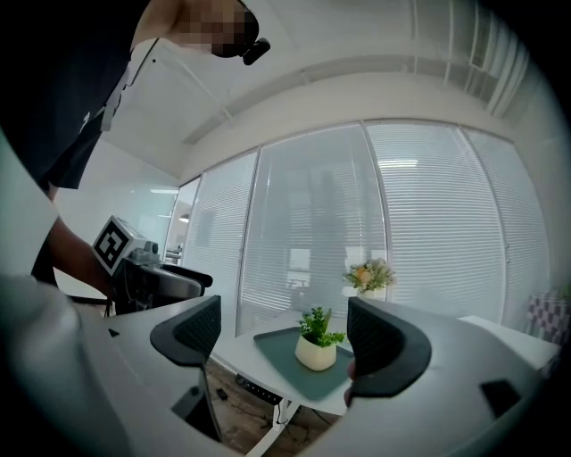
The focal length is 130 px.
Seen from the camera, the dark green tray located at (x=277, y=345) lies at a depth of 39.2 cm.
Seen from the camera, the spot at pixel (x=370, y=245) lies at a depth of 75.4 cm.
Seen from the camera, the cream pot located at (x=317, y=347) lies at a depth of 29.1 cm.
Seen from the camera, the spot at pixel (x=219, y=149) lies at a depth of 182.0 cm.
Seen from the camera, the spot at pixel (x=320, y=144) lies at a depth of 108.1 cm.
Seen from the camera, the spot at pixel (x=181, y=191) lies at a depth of 213.3 cm.
